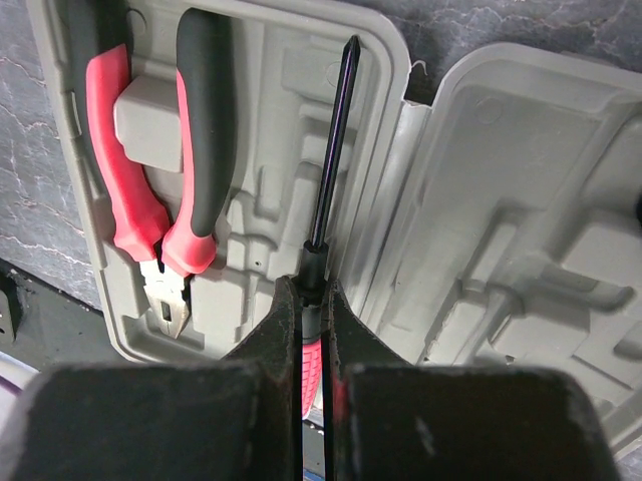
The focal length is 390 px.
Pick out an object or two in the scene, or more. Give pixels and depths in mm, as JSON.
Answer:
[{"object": "pliers", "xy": [135, 205], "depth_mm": 165}, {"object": "black shaft", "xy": [329, 150], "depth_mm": 120}]

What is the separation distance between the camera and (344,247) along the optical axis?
0.145 meters

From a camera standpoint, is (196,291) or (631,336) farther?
(196,291)

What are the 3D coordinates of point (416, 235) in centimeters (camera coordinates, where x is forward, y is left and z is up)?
(14.5, -3.6, 0.2)

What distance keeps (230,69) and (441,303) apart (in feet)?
0.397

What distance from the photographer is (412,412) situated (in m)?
0.032

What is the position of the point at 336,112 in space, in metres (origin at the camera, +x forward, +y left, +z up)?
(0.113, -0.005, 0.037)

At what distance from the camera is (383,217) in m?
0.133

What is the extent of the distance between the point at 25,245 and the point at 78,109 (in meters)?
0.145

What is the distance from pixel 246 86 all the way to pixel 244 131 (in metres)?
0.016

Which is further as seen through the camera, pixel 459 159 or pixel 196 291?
pixel 196 291

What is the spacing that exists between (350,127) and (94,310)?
22.1cm

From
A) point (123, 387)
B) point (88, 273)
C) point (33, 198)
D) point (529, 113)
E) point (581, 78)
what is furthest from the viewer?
point (88, 273)

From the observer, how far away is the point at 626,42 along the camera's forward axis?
0.349 ft

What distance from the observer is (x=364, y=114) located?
0.120 metres

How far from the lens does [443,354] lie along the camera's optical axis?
165 mm

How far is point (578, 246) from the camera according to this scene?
5.05 inches

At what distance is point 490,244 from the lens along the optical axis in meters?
0.140
